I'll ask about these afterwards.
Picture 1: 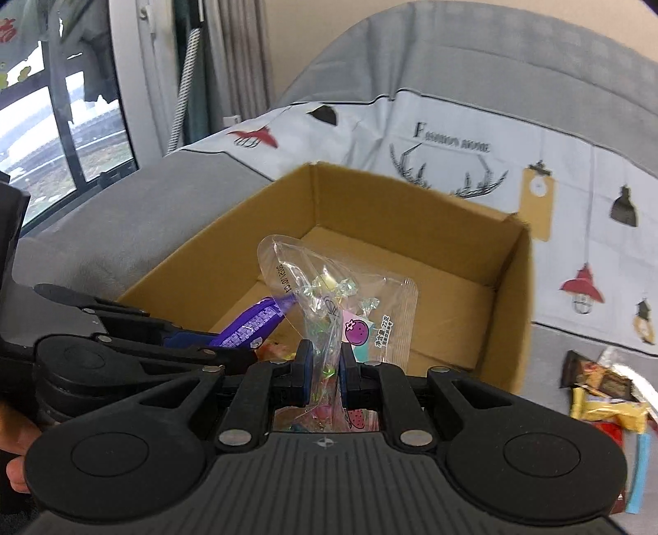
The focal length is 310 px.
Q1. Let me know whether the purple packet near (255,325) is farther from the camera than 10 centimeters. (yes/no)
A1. Yes

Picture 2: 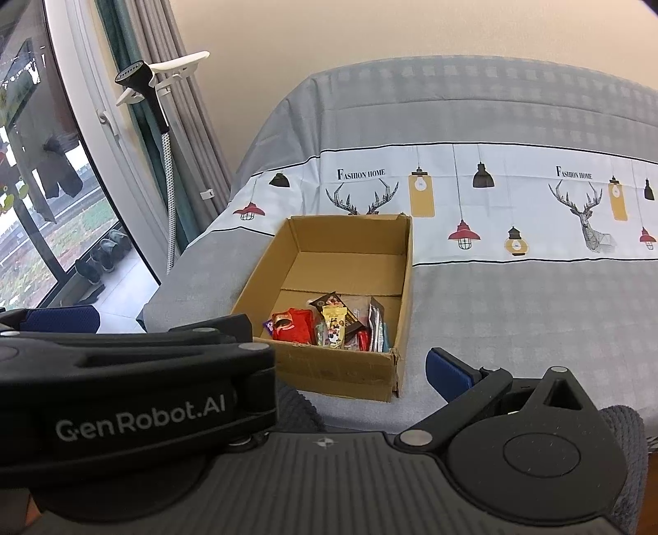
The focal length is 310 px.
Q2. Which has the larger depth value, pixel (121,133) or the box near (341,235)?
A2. Pixel (121,133)

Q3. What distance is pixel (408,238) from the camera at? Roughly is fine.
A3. 57 centimeters

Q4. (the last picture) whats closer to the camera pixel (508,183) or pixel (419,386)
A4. Pixel (419,386)

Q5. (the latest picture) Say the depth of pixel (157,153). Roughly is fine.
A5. 90 centimeters

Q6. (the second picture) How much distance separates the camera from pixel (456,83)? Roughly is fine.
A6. 65 centimeters

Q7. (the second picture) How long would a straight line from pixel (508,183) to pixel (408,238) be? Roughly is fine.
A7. 35 centimeters

